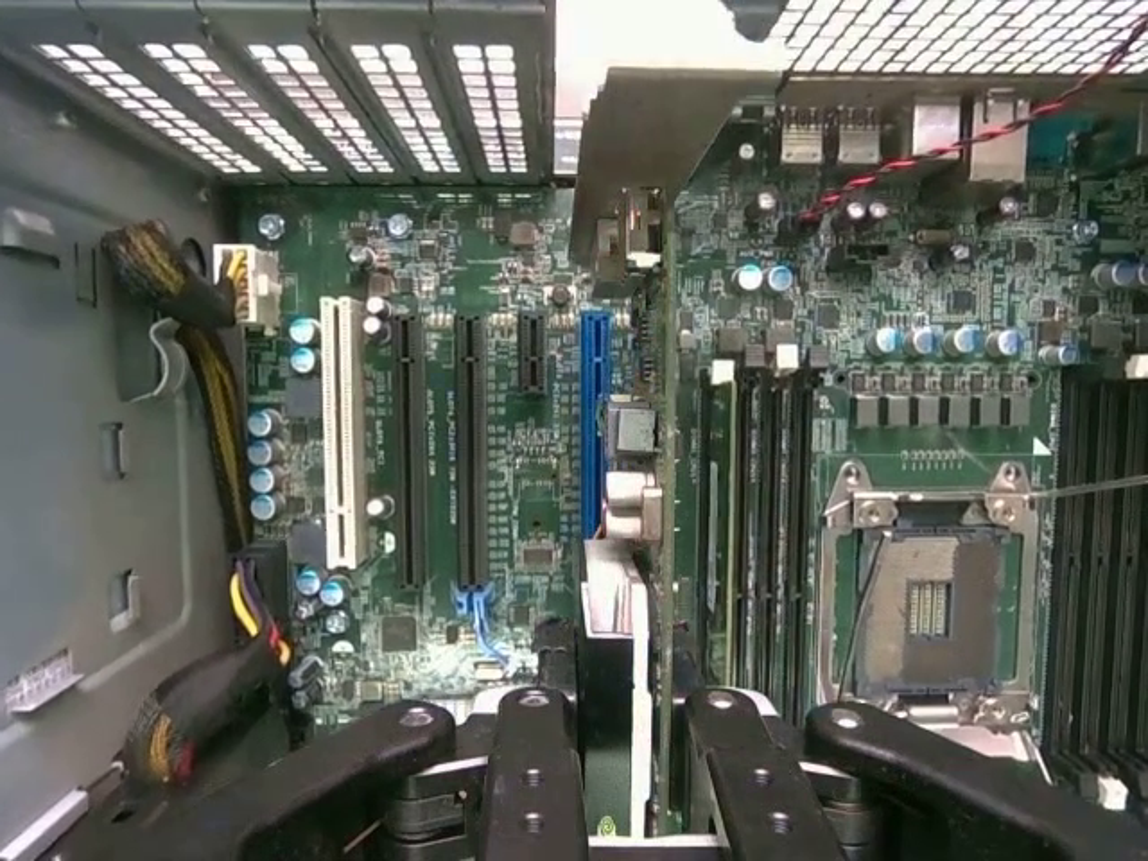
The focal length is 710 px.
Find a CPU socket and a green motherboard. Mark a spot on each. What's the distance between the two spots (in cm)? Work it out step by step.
CPU socket: pixel (933, 601), depth ~ 24.2 cm
Green motherboard: pixel (487, 271), depth ~ 23.2 cm
Offset in the image plane ~ 18.9 cm
Depth offset = 24.2 - 23.2 = 1.0 cm
Distance = sqrt(offset in the image plane**2 + depth offset**2) = sqrt(18.9**2 + 1.0**2) = 18.9 cm
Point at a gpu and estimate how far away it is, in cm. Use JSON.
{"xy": [616, 619], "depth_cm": 12.1}
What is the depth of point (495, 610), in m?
0.239
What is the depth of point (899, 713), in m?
0.241
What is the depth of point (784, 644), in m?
0.242
